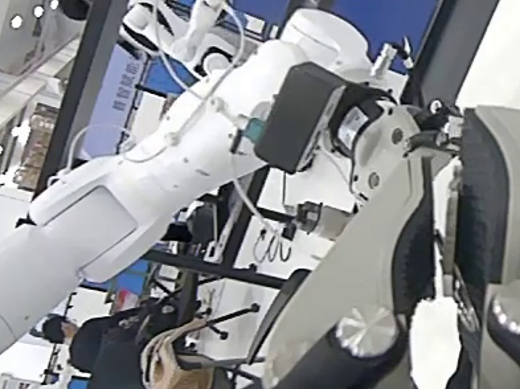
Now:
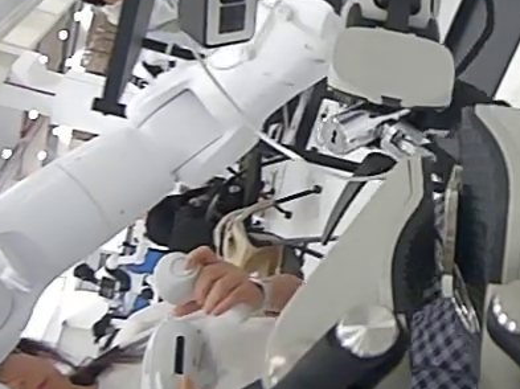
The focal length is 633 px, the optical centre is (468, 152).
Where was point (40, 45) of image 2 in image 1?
out of view
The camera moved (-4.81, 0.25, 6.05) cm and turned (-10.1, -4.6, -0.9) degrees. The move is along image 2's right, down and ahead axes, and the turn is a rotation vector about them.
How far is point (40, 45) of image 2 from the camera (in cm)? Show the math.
Match in image 1: out of view, so can't triangulate
Depth: about 594.9 cm
